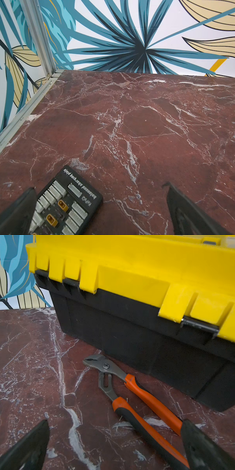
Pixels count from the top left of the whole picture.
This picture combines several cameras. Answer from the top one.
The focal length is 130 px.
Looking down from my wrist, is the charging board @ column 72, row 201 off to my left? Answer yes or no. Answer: yes
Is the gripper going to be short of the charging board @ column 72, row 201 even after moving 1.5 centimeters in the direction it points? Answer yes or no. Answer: yes
